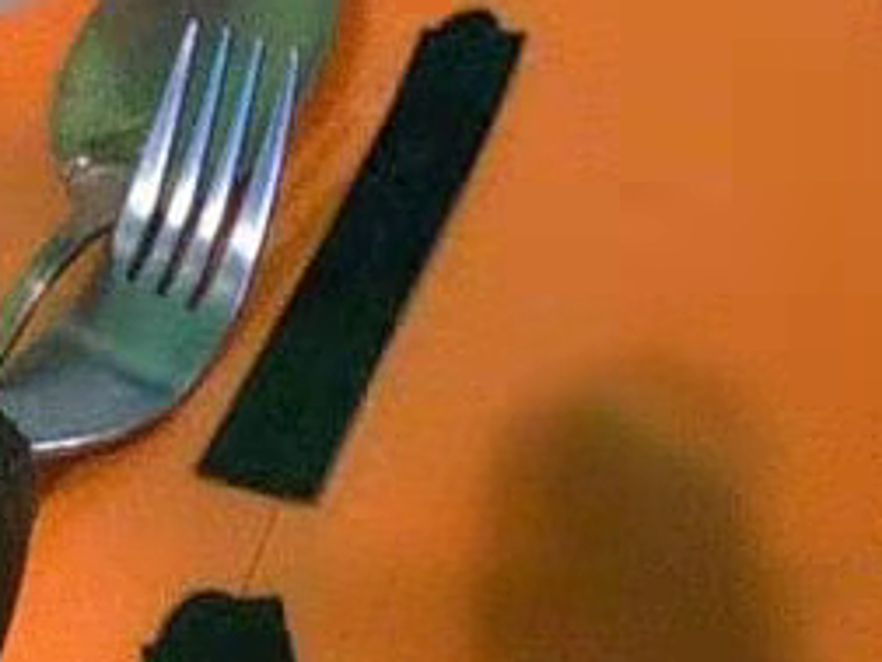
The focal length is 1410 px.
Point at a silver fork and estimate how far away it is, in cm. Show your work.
Pixel: (141, 334)
Edge pixels: (58, 457), (265, 75)
Size in pixels = √((265 − 58)² + (457 − 75)²) = 434 px
Actual size ≈ 5.8 cm
Distance from the camera = focal length × actual size ÷ size in pixels = 1410 × 5.8 ÷ 434 = 18.8 cm
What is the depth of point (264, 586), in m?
0.167
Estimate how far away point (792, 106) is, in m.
0.176
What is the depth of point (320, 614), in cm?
16.3
